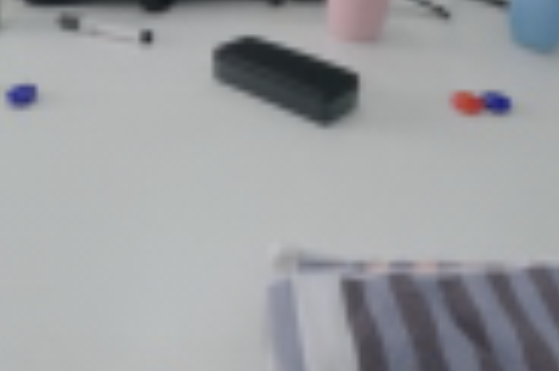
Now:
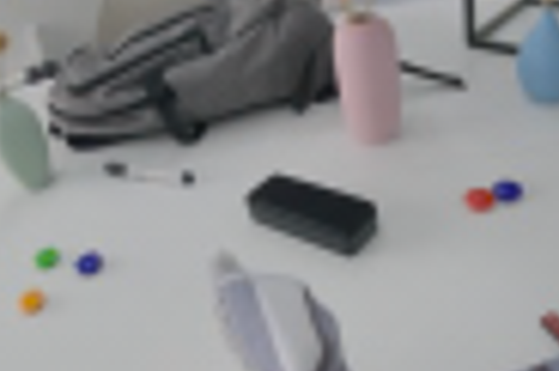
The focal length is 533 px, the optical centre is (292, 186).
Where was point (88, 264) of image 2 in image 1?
[21, 95]
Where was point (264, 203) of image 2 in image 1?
[234, 58]
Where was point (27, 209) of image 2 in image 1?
out of view
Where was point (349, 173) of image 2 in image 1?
[325, 59]
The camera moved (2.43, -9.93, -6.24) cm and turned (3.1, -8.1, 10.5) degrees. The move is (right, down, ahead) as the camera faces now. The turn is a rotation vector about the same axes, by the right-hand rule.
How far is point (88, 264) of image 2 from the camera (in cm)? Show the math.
Same point in image 1: (21, 95)
Lens distortion: too large to triangulate
Estimated depth ≈ 52.1 cm
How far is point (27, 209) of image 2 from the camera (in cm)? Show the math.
Same point in image 1: out of view, so can't triangulate
Estimated depth ≈ 66.2 cm
